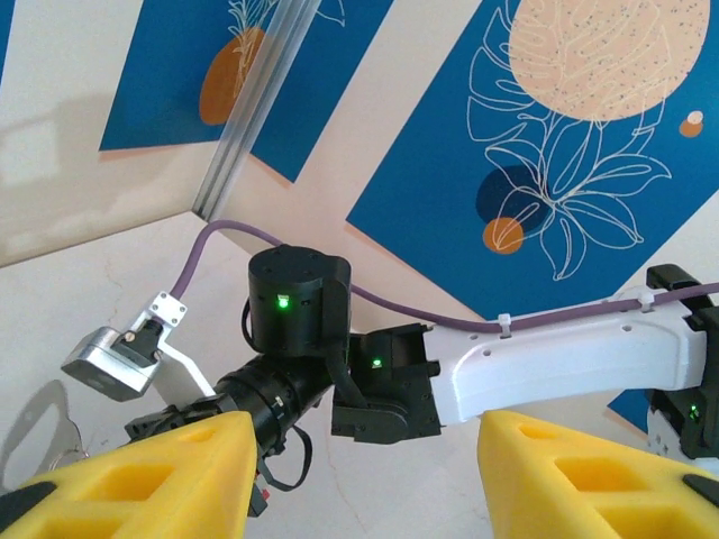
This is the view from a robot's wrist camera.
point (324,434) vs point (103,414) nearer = point (103,414)
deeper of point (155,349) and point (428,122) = point (428,122)
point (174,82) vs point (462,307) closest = point (174,82)
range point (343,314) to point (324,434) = 295 mm
